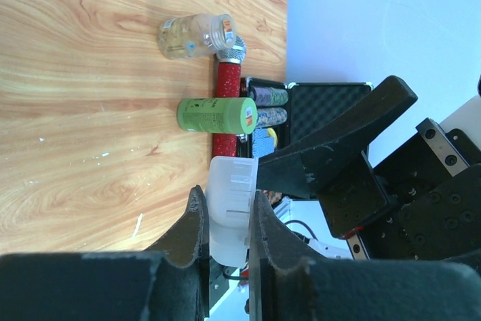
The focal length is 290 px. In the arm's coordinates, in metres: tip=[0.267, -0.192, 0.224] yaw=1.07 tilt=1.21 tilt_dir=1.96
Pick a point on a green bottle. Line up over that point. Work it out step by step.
Green bottle: pixel (215, 115)
Spot straight below the gripper: (22, 168)
Gap right in the image ≈ 0.205 m
Gap up in the image ≈ 0.061 m
Image right, in the arm's axes = (cos(yaw), sin(yaw)) = (cos(1.07), sin(1.07)) = (0.480, 0.877)
Image up, in the arm's axes = (-sin(yaw), cos(yaw)) = (-0.877, 0.480)
Move = gap right × image right + gap up × image up = 0.205 × (0.480, 0.877) + 0.061 × (-0.877, 0.480) = (0.045, 0.209) m
Goal = tip + move = (0.267, -0.192) + (0.045, 0.209) = (0.312, 0.017) m
Distance to move = √(0.045² + 0.209²) = 0.214 m
Already lined up (within 0.02 m)? 0.214 ≥ 0.02, so no
